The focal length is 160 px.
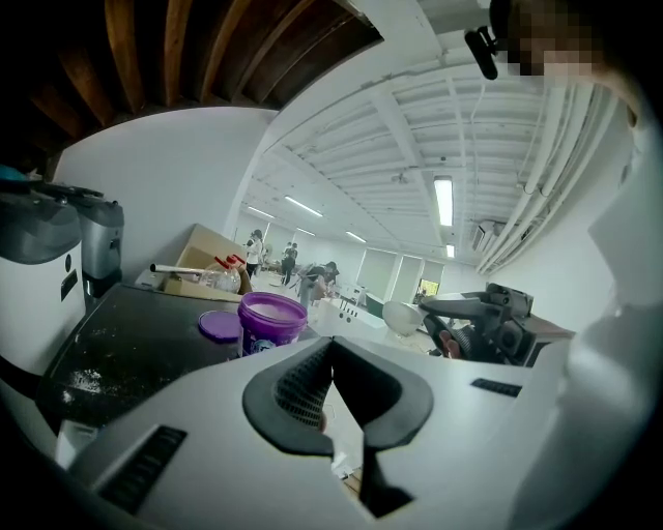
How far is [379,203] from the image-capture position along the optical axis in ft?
9.888

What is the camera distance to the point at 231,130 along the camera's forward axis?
1036 millimetres

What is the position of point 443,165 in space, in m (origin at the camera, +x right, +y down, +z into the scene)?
(1.280, -1.084, 1.359)

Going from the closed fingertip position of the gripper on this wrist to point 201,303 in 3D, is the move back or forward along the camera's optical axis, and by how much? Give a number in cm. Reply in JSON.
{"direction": "forward", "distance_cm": 38.1}

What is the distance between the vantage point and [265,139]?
144.5 centimetres

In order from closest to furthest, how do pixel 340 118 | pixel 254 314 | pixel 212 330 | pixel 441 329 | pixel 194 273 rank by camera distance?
1. pixel 441 329
2. pixel 254 314
3. pixel 212 330
4. pixel 194 273
5. pixel 340 118

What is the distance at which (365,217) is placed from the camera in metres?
3.916

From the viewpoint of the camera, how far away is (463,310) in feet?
0.496

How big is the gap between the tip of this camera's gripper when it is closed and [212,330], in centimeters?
45.3

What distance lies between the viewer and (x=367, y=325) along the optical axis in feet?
8.604

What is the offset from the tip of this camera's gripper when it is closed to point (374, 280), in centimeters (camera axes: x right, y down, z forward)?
(139.2, 51.9, 463.7)

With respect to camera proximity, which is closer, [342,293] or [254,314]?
[254,314]

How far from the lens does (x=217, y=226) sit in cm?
125.2

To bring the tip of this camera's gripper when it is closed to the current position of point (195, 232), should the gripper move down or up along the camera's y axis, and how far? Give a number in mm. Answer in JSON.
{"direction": "up", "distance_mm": 295}

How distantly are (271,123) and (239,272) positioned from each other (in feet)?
5.120

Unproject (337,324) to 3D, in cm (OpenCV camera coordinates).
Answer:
(15.6, 126.9, 302.3)

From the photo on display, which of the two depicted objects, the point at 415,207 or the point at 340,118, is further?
the point at 415,207

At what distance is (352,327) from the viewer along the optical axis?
2.792 m

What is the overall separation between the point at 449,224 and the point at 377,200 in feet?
4.647

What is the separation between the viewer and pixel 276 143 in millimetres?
1618

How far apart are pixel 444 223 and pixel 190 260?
9.966 feet

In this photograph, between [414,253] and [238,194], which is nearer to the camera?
[238,194]

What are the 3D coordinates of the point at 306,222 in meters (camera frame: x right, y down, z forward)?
(-0.713, -1.216, 4.687)

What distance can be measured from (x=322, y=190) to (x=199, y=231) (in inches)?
103.21

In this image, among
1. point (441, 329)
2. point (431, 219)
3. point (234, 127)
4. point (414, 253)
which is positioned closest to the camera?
point (441, 329)

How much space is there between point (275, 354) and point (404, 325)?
150 millimetres

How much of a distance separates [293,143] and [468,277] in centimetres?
504.6
